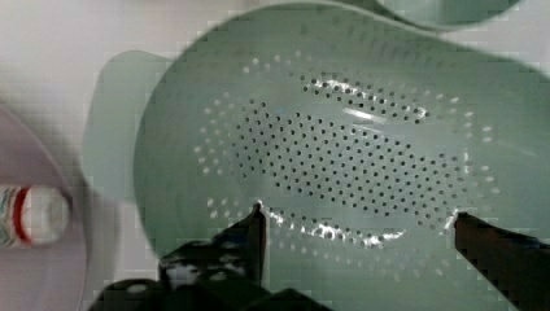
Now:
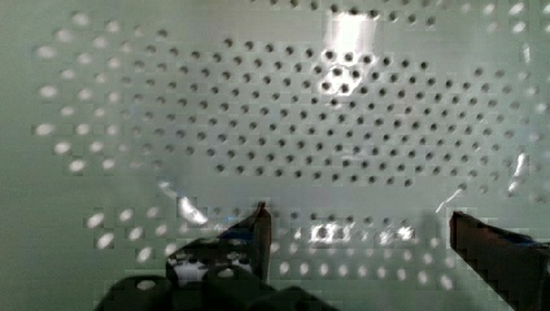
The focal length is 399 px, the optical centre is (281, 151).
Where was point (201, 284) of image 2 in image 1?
on the gripper
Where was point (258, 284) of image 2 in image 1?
on the gripper
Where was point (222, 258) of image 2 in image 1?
on the gripper
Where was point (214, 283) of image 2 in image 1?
on the gripper
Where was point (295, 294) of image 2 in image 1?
on the gripper
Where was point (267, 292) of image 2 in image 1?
on the gripper
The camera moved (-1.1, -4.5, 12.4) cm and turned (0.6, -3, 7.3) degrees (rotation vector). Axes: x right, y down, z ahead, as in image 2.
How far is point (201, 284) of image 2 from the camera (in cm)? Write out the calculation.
Match in image 1: it moves with the camera, so can't triangulate
Estimated depth ~ 10.6 cm
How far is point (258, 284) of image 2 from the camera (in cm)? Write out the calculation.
Match in image 1: it moves with the camera, so can't triangulate
Estimated depth ~ 10.0 cm
